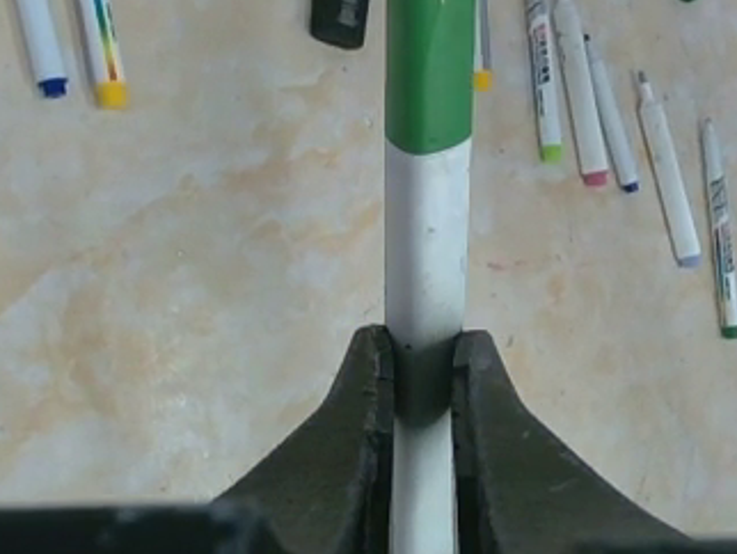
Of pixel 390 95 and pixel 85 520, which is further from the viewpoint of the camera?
pixel 390 95

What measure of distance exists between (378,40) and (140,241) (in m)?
0.141

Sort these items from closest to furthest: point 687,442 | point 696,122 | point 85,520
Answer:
1. point 85,520
2. point 687,442
3. point 696,122

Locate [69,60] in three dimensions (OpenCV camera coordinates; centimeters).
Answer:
(-10.1, -7.4, 30.7)

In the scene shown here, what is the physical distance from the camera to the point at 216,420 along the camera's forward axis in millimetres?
328

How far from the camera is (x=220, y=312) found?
332 mm

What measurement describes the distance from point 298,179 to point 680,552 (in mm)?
329

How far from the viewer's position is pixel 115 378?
309mm

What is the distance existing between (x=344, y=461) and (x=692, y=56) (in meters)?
0.495

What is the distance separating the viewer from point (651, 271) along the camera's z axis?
47.8 cm

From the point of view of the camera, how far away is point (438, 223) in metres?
0.127

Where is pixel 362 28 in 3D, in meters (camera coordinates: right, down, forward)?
(-0.002, -0.103, 0.367)

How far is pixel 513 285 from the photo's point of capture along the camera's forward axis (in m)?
0.419

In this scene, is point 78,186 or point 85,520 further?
point 78,186

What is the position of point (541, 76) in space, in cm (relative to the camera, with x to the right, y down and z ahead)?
(8.5, -9.9, 43.3)

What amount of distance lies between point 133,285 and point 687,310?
317 millimetres

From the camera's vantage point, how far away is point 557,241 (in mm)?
438

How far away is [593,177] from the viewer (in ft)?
1.468

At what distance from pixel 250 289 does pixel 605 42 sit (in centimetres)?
25.6

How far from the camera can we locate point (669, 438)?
1.555ft

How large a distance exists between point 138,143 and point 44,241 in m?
0.048

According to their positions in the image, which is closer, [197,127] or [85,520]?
[85,520]

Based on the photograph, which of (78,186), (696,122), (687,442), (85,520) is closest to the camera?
(85,520)
